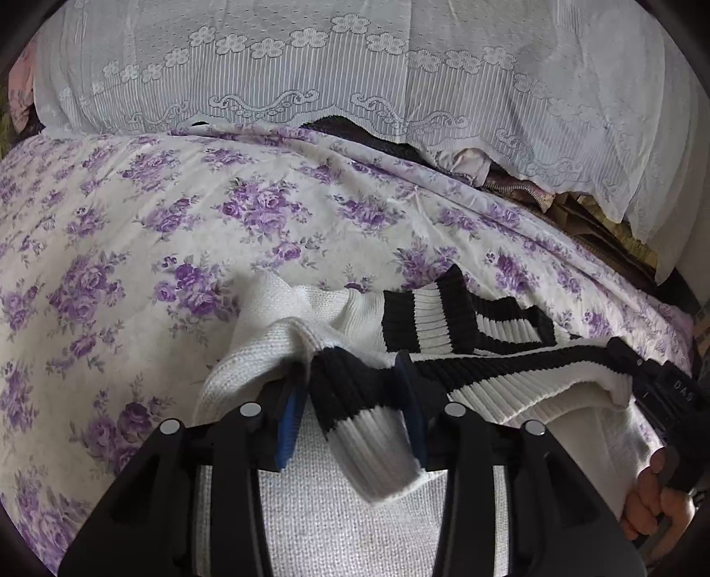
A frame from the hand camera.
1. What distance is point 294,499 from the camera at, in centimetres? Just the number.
8.5
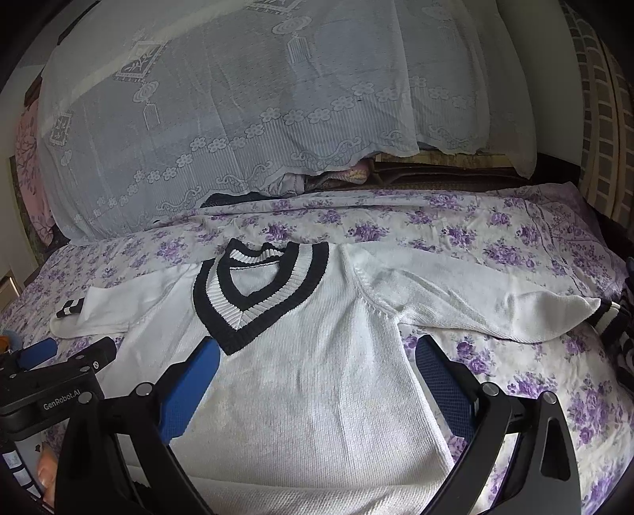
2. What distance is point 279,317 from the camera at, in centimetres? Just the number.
26.3
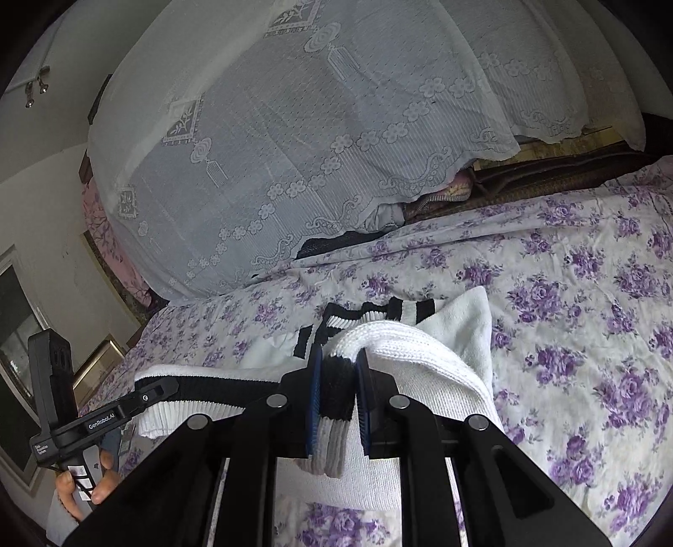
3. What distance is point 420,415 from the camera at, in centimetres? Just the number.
7.1
